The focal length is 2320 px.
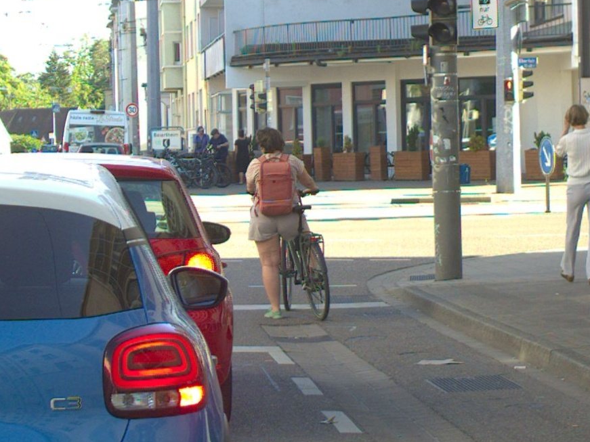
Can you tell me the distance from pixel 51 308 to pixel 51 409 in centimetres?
24

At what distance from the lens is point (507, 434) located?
39.7 feet

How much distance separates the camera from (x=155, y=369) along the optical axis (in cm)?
577

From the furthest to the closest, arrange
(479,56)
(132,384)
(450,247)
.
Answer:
(479,56)
(450,247)
(132,384)

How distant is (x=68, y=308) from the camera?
18.5 feet

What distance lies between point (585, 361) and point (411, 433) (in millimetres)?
2545

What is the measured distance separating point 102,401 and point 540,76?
5324cm

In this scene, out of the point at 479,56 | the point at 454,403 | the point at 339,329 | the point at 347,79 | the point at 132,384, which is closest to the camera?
the point at 132,384

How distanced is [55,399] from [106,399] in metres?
0.13

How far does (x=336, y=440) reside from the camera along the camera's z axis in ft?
39.4

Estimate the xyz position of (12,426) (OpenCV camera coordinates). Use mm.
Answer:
(-681, 491, 5596)

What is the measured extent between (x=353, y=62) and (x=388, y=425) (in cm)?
6050

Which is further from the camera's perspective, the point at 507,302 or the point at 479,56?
the point at 479,56

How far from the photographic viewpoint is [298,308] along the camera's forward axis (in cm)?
2042

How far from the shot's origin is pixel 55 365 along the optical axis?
5.66m

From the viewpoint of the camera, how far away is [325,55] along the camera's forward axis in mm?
69213

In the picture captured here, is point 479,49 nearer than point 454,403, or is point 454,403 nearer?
point 454,403

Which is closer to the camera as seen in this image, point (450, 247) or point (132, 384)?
point (132, 384)

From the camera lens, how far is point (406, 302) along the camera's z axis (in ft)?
71.1

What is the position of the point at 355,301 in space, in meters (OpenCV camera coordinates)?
(0.56, 0.74, 21.62)

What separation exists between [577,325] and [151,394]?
11.7 metres

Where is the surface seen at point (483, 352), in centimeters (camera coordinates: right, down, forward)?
(135, 94, 1670)

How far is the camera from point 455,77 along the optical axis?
2751 inches
